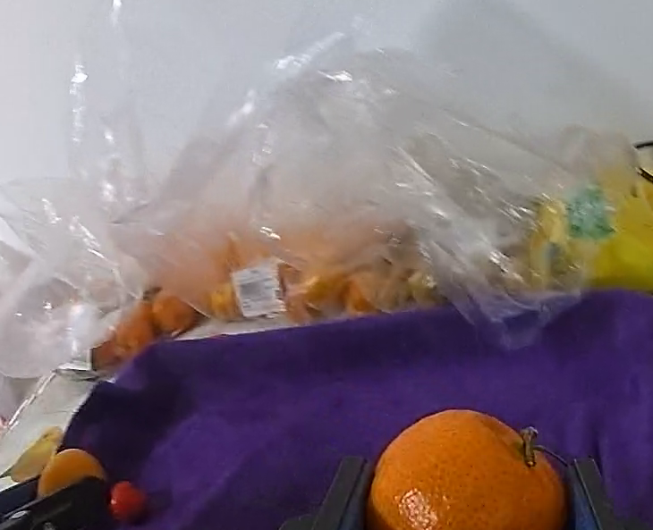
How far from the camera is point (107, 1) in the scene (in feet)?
0.938

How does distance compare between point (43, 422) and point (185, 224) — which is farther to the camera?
point (43, 422)

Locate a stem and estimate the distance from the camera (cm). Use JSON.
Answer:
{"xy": [530, 449], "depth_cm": 10.0}

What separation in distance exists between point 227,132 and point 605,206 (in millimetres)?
218

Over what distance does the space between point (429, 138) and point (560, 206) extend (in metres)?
0.091

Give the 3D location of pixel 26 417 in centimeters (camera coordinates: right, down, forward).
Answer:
(-30.8, 13.5, 47.5)

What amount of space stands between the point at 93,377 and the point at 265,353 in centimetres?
22.1

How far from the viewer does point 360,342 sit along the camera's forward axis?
318mm

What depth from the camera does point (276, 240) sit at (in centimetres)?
38.9

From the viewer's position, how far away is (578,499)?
0.089 metres

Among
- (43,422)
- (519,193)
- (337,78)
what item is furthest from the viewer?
(43,422)

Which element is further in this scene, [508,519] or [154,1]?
[154,1]

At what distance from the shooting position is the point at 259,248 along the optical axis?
0.401 metres

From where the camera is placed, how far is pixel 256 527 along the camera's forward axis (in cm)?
25.3

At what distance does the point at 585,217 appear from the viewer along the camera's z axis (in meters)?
0.295

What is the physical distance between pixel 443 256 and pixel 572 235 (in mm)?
77

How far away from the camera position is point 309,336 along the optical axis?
1.091 feet

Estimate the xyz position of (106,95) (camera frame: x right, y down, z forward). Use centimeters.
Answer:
(-11.6, -8.7, 25.6)
